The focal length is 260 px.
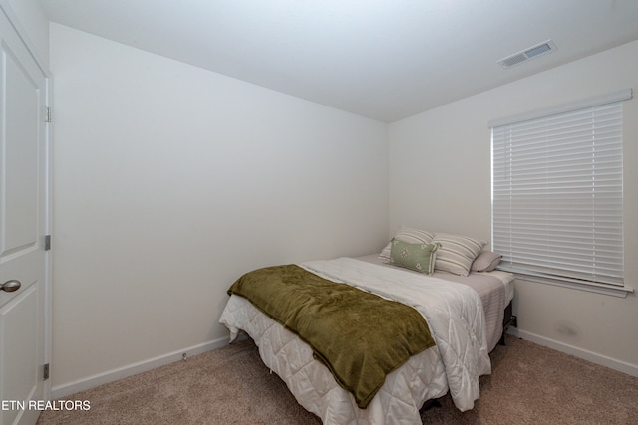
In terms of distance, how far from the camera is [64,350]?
5.63 feet

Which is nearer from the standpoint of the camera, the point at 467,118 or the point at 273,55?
the point at 273,55

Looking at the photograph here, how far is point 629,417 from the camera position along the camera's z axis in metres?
1.52

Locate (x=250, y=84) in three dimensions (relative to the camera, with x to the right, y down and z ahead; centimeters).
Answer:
(-67, -126, 251)

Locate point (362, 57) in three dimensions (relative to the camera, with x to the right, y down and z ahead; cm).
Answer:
(35, -127, 209)

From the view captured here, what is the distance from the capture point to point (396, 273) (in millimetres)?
2270

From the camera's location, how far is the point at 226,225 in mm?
2363

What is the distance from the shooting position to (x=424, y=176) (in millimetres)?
3281

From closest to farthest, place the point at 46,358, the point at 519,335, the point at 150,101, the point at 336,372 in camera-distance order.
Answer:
the point at 336,372, the point at 46,358, the point at 150,101, the point at 519,335

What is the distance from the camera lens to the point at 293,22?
67.1 inches

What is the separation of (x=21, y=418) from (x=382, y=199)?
3.59 meters

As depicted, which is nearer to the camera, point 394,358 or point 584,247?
point 394,358

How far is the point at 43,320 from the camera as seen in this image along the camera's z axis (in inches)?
61.8

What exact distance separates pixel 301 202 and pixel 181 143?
4.20ft

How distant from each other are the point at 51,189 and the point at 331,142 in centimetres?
250

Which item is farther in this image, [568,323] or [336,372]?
[568,323]

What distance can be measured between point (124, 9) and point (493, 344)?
3501mm

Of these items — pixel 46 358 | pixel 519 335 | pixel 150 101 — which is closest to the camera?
pixel 46 358

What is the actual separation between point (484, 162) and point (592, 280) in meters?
1.34

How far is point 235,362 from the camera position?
2.09 metres

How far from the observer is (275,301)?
68.7 inches

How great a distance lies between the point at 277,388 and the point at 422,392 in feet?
3.28

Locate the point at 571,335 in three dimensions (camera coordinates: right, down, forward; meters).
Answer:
(2.17, 1.06, 2.19)
